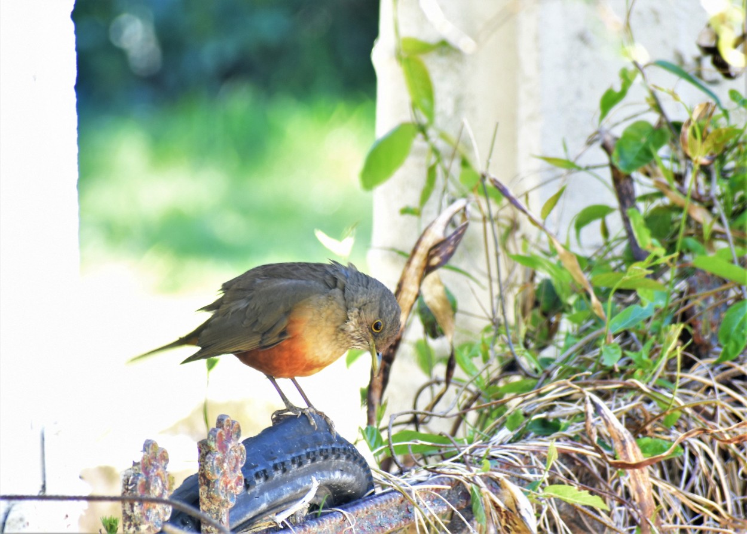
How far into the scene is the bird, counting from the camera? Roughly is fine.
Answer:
0.94 metres
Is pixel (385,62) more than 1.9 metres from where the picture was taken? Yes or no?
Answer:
No
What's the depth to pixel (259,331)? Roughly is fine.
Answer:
0.94 metres
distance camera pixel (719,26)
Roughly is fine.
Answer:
1.08 metres
